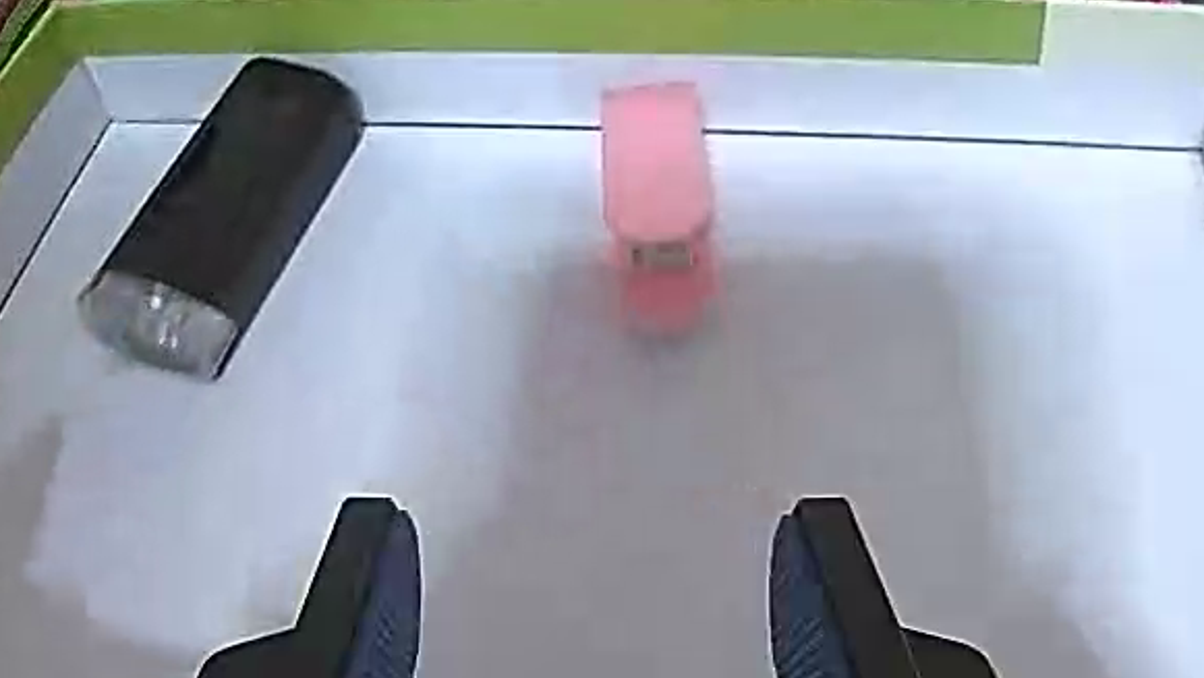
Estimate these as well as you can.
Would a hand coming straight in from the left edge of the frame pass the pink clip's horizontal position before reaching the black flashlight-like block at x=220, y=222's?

No.

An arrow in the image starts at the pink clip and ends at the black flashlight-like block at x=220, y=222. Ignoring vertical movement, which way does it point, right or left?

Left.

